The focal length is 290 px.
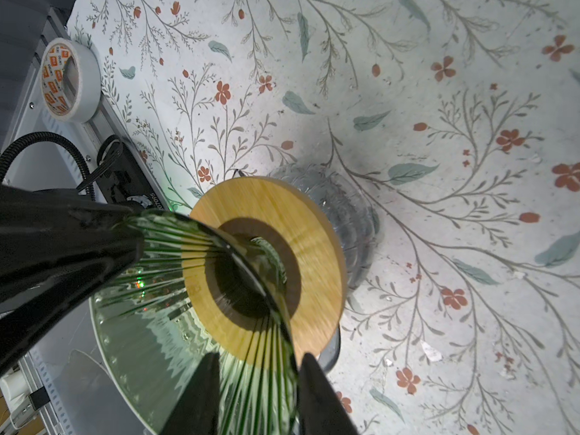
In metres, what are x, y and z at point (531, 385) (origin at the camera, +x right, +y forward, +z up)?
(0.156, 0.213, -0.102)

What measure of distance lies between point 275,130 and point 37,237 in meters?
0.20

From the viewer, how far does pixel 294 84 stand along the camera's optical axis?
239 millimetres

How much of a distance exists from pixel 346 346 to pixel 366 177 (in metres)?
0.14

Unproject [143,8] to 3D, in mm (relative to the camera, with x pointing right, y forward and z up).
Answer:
(-158, 287, 211)

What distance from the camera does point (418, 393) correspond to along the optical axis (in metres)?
0.24

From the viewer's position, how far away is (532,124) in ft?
0.62

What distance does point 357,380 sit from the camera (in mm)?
262

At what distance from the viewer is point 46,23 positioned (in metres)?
0.36

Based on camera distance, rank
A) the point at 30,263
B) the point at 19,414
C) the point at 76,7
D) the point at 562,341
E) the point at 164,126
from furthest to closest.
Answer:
the point at 19,414
the point at 76,7
the point at 164,126
the point at 562,341
the point at 30,263

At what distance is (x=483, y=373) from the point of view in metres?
0.22

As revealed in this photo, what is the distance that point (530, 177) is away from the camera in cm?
19.3

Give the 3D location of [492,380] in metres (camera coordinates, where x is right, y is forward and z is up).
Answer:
(0.138, 0.221, -0.104)

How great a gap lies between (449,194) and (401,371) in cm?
13.5

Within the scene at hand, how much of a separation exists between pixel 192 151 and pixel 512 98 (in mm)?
259

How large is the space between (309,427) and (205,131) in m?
0.26

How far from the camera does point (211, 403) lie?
2.88 inches

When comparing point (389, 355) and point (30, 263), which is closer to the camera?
point (30, 263)

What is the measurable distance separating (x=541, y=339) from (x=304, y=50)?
248mm

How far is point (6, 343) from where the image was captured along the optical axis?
0.09 meters

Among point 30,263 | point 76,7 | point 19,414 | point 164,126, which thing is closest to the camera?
point 30,263

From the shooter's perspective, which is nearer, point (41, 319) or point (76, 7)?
point (41, 319)

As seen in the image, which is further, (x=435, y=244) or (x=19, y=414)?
(x=19, y=414)
